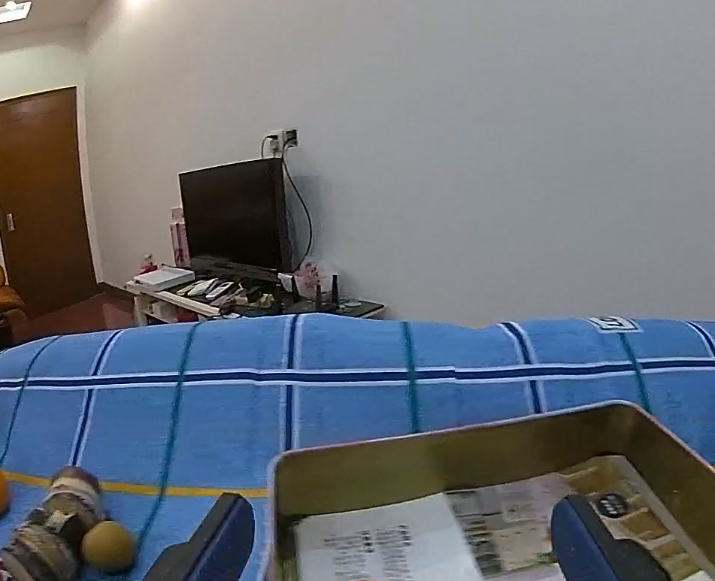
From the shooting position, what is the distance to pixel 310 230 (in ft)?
5.971

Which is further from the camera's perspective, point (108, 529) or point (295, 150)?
point (295, 150)

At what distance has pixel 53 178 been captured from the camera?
3.580 metres

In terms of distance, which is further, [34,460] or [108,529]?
[34,460]

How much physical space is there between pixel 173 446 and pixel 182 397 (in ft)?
0.113

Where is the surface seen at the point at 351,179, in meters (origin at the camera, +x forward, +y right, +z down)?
(1.614, -0.025, -0.397)

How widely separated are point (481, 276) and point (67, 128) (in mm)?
4167

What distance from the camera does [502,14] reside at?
1.100 m

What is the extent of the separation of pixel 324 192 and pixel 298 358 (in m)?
1.485

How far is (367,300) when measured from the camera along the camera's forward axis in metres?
1.688

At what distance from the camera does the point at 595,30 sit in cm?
93.8

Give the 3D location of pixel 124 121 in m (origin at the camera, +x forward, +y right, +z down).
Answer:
(2.970, -1.722, -1.319)

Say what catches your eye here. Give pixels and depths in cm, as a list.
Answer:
- pink tin box (681, 453): 17.8 cm

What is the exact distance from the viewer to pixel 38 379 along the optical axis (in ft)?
1.010

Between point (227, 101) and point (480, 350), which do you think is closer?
point (480, 350)

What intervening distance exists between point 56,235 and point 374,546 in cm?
456.5

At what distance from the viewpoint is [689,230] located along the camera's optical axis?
2.948 ft

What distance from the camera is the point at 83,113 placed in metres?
3.657
